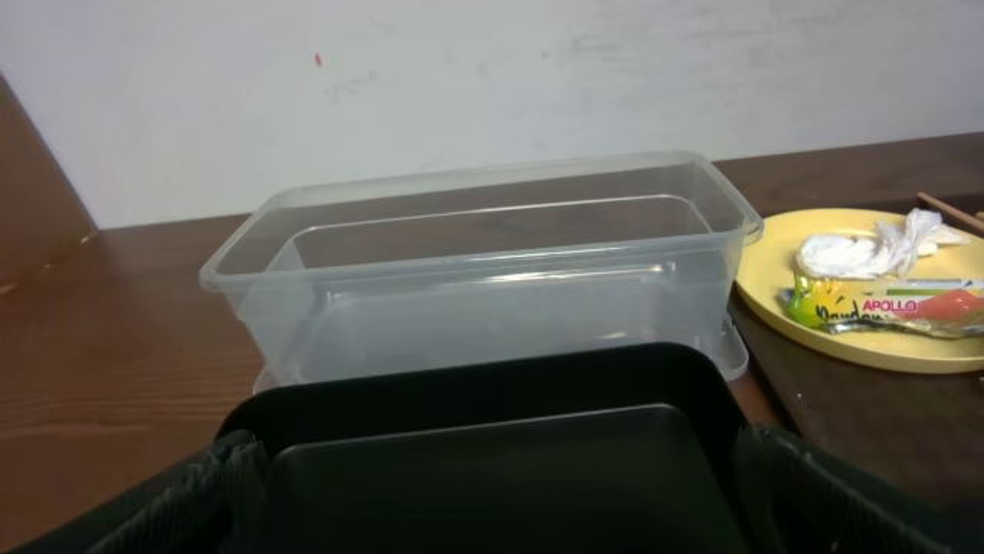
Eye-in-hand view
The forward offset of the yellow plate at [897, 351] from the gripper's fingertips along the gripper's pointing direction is 18.3 cm.
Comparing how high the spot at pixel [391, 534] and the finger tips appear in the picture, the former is lower.
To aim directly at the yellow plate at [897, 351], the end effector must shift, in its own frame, down.
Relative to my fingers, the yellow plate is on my right.
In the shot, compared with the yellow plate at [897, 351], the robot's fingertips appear lower.
